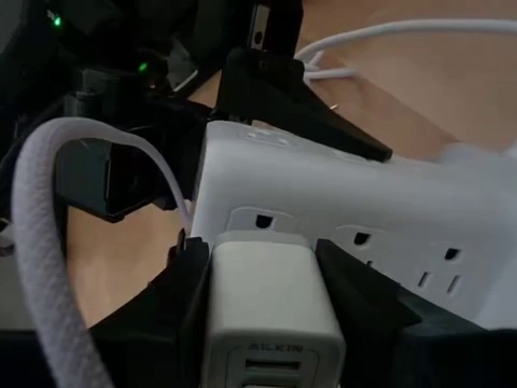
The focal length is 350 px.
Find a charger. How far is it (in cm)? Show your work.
Pixel: (273, 296)
Endpoints: (208, 314), (334, 314)
Size in pixels = 334 - 208 = 126 px
Real size: about 2.7 cm
Distance from the camera = focal length * real size / size in pixels = 350 * 2.7 / 126 = 7.5 cm
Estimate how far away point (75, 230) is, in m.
0.519
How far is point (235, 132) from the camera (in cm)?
13.2
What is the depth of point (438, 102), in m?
0.301
